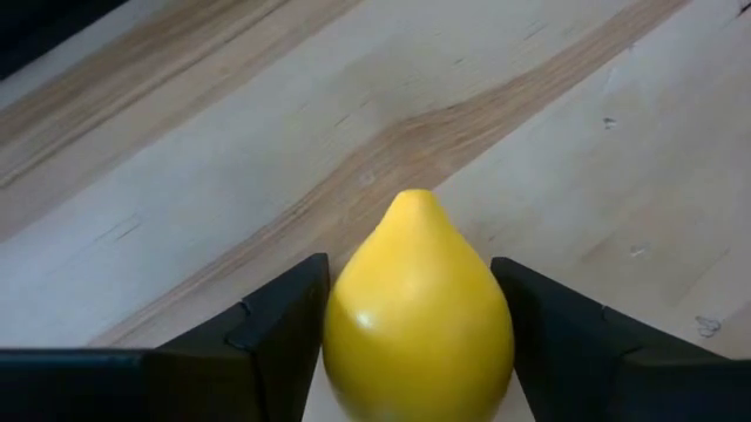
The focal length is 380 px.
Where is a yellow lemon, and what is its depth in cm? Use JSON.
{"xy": [418, 335], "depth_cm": 7.3}
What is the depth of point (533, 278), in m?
0.089
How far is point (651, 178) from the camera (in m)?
0.120
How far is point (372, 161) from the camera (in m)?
0.113
